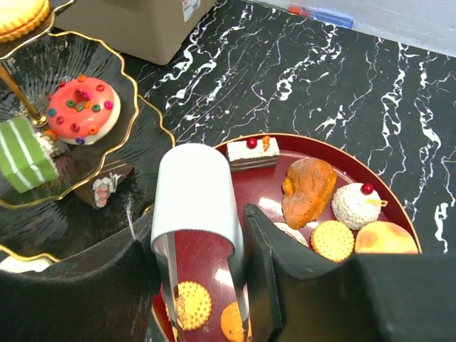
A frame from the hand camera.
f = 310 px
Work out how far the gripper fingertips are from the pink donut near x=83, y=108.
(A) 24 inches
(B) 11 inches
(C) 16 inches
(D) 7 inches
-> (D)
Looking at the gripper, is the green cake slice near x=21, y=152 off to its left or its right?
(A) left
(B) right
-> (A)
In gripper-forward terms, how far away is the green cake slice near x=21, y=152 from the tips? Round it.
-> 4 inches
